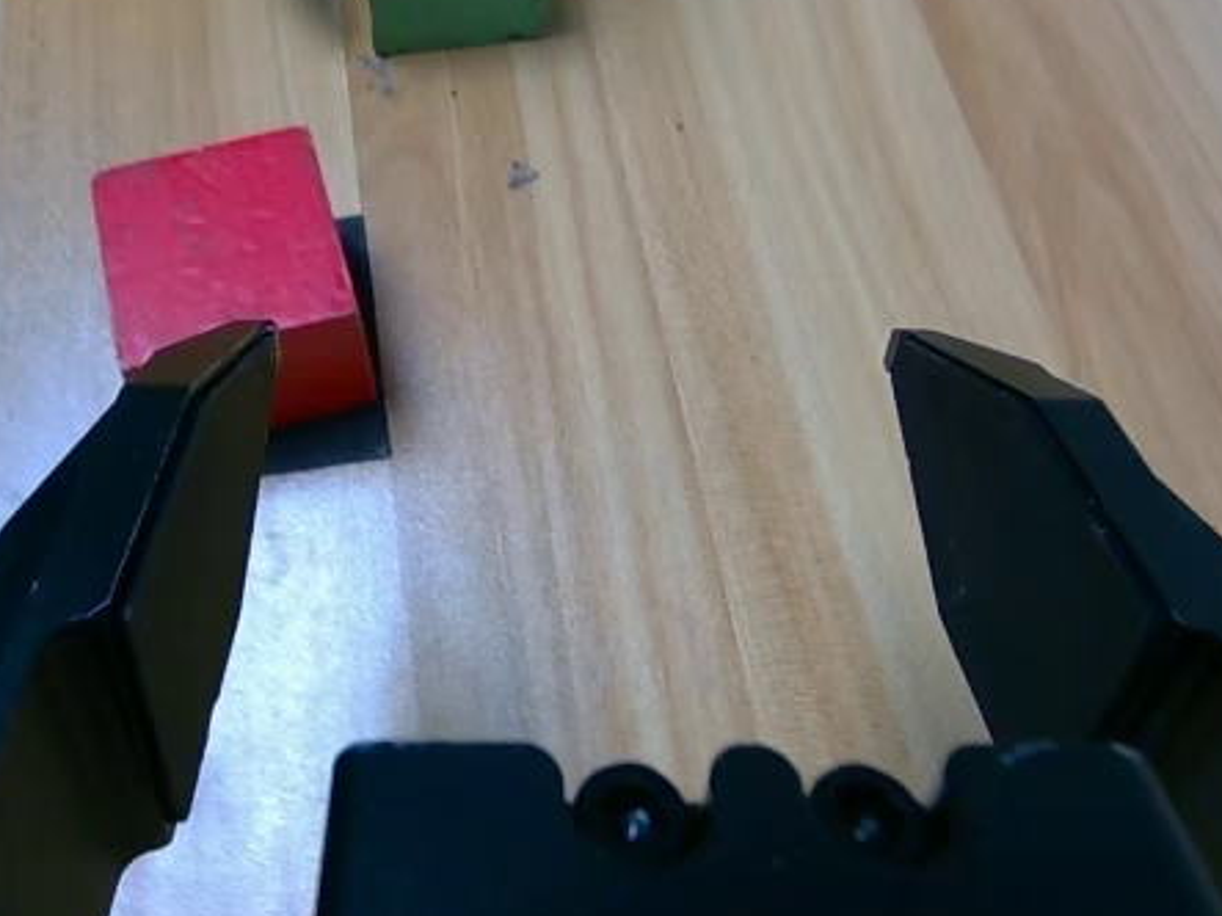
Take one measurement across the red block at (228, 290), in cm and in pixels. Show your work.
Real size ≈ 4.0 cm
Endpoints: (111, 318), (347, 262)
Apparent size = √((347 - 111)² + (318 - 262)²) = 243 px
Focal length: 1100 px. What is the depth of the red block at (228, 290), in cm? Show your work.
Depth = focal length × real size / apparent size = 1100 × 4.0 / 243 = 18.1 cm
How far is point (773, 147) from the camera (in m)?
0.249
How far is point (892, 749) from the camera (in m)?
0.186
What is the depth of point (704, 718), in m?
0.190
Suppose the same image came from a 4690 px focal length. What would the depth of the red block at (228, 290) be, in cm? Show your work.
Depth = focal length × real size / apparent size = 4690 × 4.0 / 243 = 77.2 cm
